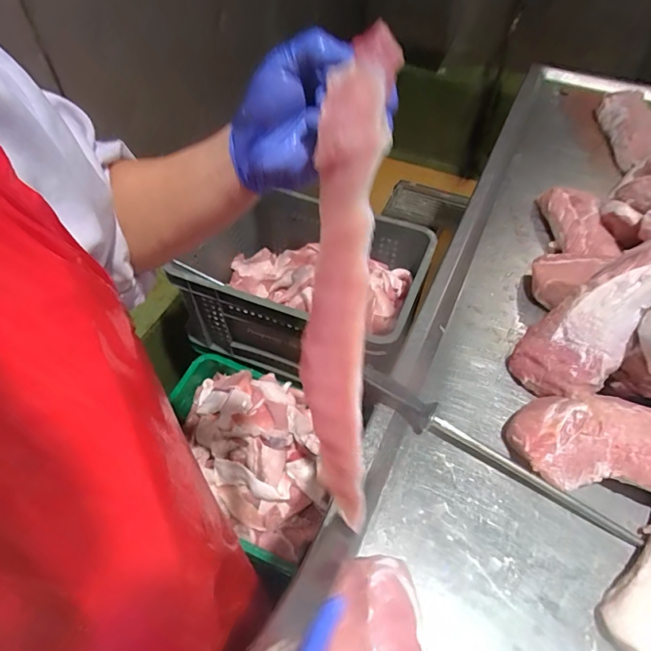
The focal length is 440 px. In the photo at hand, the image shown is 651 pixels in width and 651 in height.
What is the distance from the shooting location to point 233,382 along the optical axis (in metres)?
1.059

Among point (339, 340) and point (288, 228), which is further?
point (288, 228)

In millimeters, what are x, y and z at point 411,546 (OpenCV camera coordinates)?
(105, 271, 541)

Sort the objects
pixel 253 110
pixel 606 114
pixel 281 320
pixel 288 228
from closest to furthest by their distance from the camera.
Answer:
1. pixel 253 110
2. pixel 281 320
3. pixel 288 228
4. pixel 606 114

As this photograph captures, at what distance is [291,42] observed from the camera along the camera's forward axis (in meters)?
0.283

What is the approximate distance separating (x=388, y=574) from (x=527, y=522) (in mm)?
229

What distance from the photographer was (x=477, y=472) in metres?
0.606

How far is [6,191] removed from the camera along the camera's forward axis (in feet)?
0.670

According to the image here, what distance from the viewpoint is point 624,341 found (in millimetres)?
652

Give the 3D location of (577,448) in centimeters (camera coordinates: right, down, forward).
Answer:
(33.2, 16.3, 58.2)

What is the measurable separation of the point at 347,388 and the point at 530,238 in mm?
791

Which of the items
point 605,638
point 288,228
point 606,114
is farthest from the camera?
point 606,114

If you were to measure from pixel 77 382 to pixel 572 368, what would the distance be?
0.649 m

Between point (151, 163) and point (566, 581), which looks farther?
point (566, 581)

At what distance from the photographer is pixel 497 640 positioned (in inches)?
18.96

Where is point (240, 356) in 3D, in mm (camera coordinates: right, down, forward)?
(-208, 75, 1075)

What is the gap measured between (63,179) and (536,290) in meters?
0.776

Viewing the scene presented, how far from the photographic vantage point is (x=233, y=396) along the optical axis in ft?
3.315

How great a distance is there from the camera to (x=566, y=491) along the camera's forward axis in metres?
0.578

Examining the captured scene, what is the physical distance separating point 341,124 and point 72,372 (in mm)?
210

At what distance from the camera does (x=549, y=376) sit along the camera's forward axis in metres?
0.654

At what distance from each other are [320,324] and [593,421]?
0.451 metres
